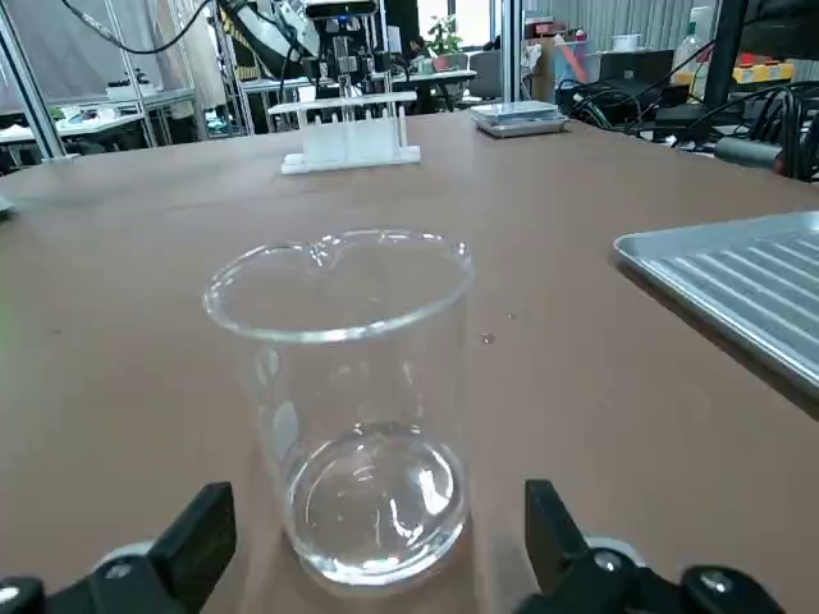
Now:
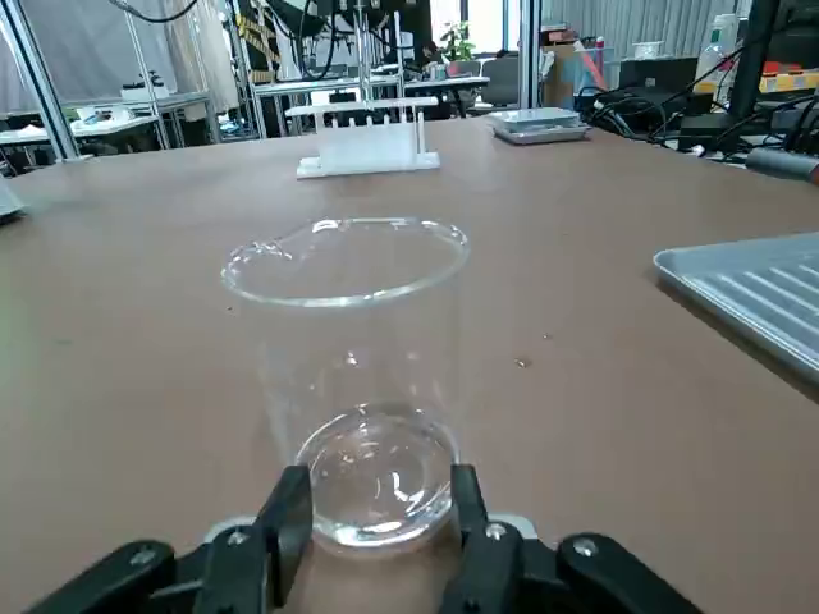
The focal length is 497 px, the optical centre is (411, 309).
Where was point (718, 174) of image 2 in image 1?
[687, 164]
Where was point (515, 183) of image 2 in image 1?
[493, 175]
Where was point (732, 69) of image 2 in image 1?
[707, 61]
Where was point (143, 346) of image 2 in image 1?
[134, 334]
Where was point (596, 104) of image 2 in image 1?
[576, 96]
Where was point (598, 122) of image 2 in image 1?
[577, 114]
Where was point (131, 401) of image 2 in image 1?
[123, 383]
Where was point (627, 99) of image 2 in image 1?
[605, 91]
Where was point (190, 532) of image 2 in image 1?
[179, 493]
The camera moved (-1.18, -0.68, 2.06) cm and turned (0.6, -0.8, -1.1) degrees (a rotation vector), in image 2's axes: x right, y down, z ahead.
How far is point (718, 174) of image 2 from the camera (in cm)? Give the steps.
Same point in image 1: (687, 164)
Lens distortion: small
With the camera's turn undone = (687, 164) rotated by (-0.6, 0.8, 1.1) degrees = (698, 174)
Shift in x = 698 − 718 = -20 px
Pixels from centre = 698 − 411 = 287 px
Depth = (focal length × move right − pixels from centre × move ahead) ÷ shift = (497 × (-1.18) − 287 × 2.06) ÷ (-20) = (-586.46 − 591.22) ÷ (-20) = -1177.68 ÷ (-20) = 58.9 cm
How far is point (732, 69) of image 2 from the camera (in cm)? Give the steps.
Same point in image 1: (707, 61)
Lens distortion: small
With the camera's turn undone = (707, 61) rotated by (-0.6, 0.8, 1.1) degrees = (720, 71)
Shift in x = 720 − 732 = -12 px
Pixels from centre = 720 − 411 = 309 px
Depth = (focal length × move right − pixels from centre × move ahead) ÷ shift = (497 × (-1.18) − 309 × 2.06) ÷ (-12) = (-586.46 − 636.54) ÷ (-12) = -1223 ÷ (-12) = 101.9 cm
